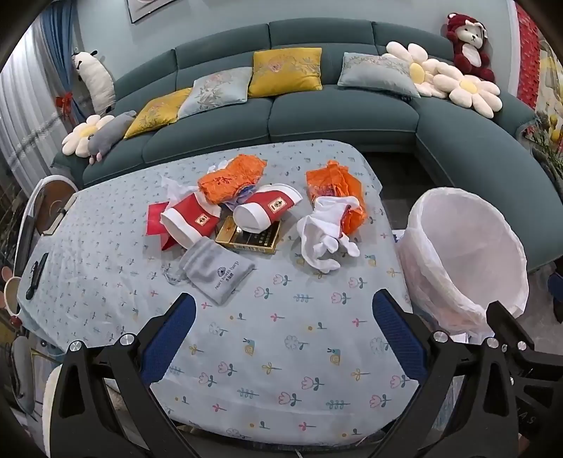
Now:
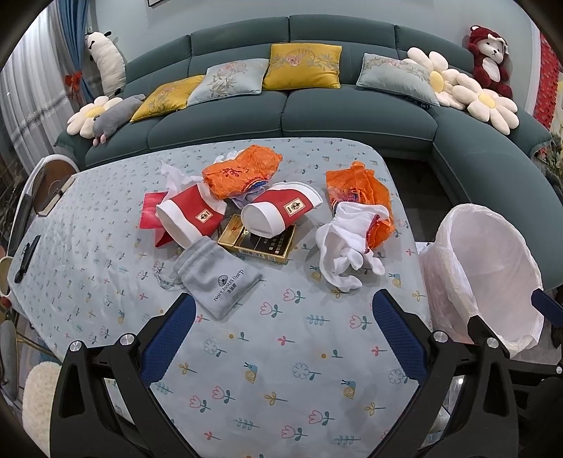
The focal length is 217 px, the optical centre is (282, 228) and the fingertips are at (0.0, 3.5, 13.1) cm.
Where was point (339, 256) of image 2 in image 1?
[318, 243]
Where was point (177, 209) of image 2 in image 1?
[179, 215]
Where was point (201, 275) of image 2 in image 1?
[203, 268]
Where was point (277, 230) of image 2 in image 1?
[263, 226]
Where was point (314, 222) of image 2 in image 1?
[297, 216]
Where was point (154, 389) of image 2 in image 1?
[167, 373]
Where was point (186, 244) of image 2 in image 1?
[189, 245]
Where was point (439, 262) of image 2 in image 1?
[411, 241]
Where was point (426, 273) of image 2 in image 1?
[403, 254]
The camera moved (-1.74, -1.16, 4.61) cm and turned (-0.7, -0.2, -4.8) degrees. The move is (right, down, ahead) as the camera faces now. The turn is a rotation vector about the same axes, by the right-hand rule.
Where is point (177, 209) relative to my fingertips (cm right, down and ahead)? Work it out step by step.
In image 1: (179, 215)
Lens distortion: small
Without the rotation = (179, 215) rotated by (0.7, 0.2, 4.8) degrees = (181, 204)
Parallax in y = 204 - 209 = -5 px, too small to triangulate
Estimated depth ~ 25.7 cm
Right of the camera ~ -13.6 cm
Down from the camera ~ -2.5 cm
Offset = (right, down, depth) - fingertips = (-13.6, -2.5, 25.7) - (0.0, 3.5, 13.1) = (-13.6, -6.0, 12.6) cm
Is that point where the fingertips would close? no
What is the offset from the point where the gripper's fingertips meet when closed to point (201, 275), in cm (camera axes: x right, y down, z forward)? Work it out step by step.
In image 1: (203, 268)
Lens distortion: too large to triangulate
Estimated depth ~ 24.2 cm
Right of the camera ~ -9.7 cm
Down from the camera ~ 5.5 cm
Offset = (right, down, depth) - fingertips = (-9.7, 5.5, 24.2) - (0.0, 3.5, 13.1) = (-9.7, 2.0, 11.1) cm
Is that point where the fingertips would close? no
